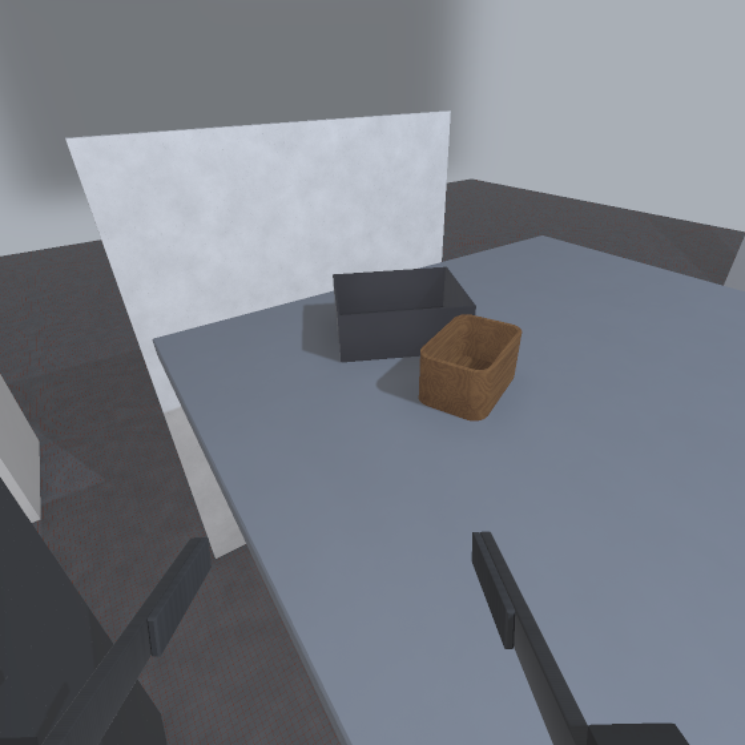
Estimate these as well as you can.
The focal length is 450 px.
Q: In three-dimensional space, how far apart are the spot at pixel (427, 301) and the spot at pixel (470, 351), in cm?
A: 15.2
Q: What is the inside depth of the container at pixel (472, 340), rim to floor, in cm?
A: 5.2
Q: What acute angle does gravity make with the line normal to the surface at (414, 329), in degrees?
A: 90
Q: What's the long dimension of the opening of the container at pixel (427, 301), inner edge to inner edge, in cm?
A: 15.7
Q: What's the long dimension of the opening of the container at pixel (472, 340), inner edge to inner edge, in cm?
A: 10.3
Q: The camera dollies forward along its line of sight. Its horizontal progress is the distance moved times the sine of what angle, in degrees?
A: 57
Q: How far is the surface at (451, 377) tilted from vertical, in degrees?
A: 0
